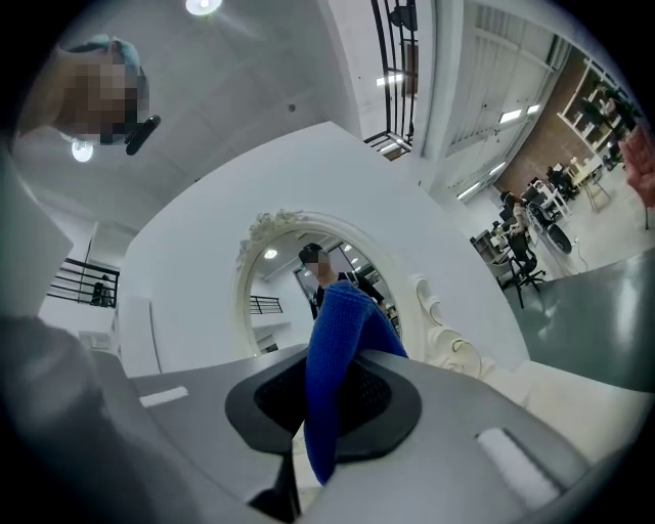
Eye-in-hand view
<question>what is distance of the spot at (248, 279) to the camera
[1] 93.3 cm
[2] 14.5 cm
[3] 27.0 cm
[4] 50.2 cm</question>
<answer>4</answer>
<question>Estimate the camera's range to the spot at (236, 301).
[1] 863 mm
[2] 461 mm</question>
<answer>2</answer>
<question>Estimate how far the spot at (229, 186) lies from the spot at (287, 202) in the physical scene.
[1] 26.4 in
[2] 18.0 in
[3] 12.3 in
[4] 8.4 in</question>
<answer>2</answer>
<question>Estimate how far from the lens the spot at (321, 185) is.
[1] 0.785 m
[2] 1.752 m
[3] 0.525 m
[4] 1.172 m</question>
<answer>3</answer>
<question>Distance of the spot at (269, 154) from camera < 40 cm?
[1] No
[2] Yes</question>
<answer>1</answer>
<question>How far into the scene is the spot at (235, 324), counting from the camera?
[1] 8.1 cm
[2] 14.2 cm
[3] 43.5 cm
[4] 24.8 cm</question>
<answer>3</answer>
